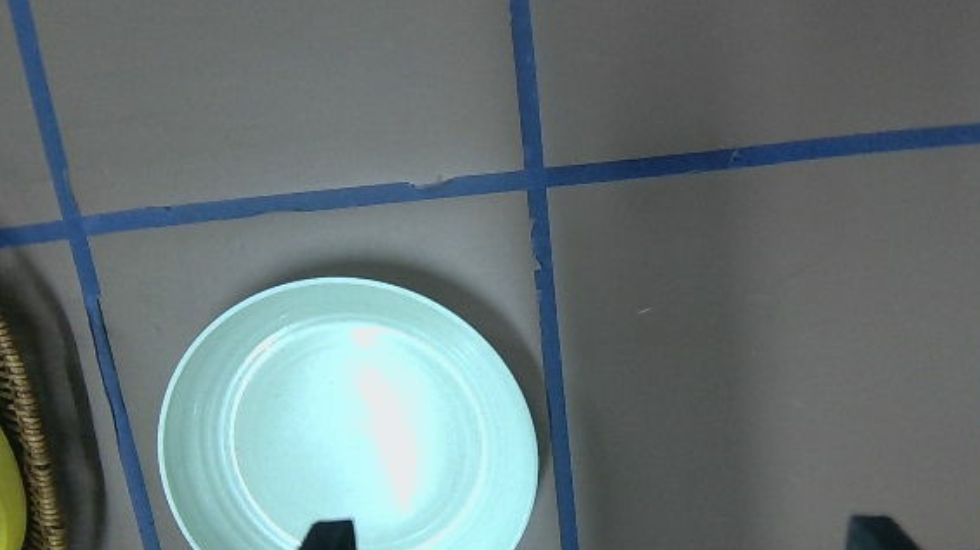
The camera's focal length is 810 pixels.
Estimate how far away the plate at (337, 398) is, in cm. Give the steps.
Real size: about 19.6 cm
Edges: (164, 405), (533, 495)
Size in the image = sqrt((533 - 164)^2 + (495 - 405)^2) = 380 px
Depth = focal length * real size / size in the image = 810 * 19.6 / 380 = 41.8 cm
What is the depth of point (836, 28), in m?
0.388
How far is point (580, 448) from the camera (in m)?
0.444
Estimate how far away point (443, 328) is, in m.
0.410
